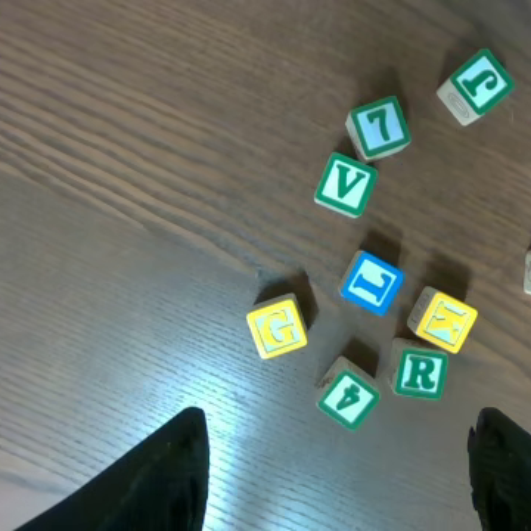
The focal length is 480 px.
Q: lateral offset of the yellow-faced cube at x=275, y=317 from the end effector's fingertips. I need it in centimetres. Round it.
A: 4 cm to the left
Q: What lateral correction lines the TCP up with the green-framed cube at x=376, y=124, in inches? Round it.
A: 1 in to the right
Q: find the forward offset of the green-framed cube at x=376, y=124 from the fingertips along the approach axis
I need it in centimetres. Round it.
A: 22 cm
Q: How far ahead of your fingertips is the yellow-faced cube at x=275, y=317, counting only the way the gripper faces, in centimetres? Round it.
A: 18 cm
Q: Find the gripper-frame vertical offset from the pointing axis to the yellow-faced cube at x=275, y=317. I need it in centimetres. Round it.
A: 8 cm down
